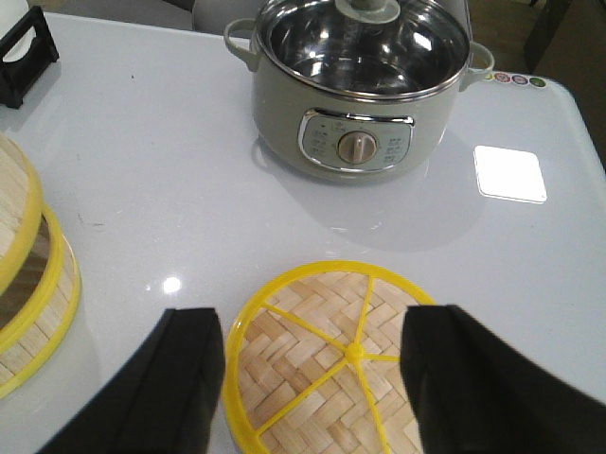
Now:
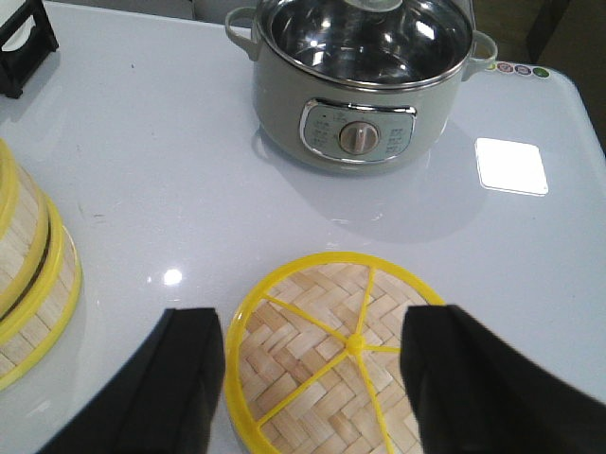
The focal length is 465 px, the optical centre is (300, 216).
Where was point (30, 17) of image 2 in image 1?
[31, 28]
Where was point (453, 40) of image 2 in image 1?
[450, 51]
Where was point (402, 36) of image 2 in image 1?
[400, 47]
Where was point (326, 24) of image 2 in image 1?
[324, 35]
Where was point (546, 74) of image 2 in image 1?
[543, 84]
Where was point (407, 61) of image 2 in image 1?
[405, 72]
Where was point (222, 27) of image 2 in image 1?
[222, 39]
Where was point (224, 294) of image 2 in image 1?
[223, 303]
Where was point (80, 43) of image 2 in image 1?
[81, 53]
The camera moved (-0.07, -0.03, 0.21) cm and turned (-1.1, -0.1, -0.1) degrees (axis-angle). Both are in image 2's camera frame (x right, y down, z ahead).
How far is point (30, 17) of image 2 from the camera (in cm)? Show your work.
Match in image 1: (31, 28)
Lens distortion: small
Corrected for the turn = (31, 28) rotated by (1.1, 0.1, 0.1) degrees = (30, 17)
Parallax in x = 30 - 30 = 0 px, too small to triangulate
Depth: about 61.8 cm
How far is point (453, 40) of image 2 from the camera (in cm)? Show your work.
Match in image 1: (450, 51)
Lens distortion: small
Corrected for the turn = (450, 51) rotated by (1.1, 0.1, 0.1) degrees = (452, 41)
Parallax in x = 452 - 453 = -1 px, too small to triangulate
Depth: about 53.8 cm
